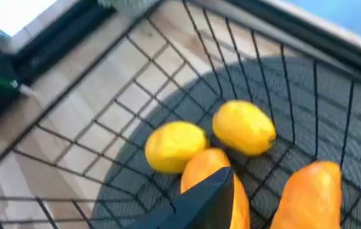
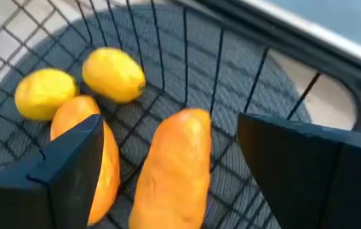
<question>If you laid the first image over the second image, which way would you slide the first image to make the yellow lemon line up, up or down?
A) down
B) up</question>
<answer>B</answer>
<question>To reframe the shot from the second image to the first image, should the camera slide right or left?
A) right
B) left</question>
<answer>B</answer>
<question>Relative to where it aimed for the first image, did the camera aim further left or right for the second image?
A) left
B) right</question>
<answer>B</answer>
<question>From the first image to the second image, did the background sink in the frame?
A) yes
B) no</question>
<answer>B</answer>
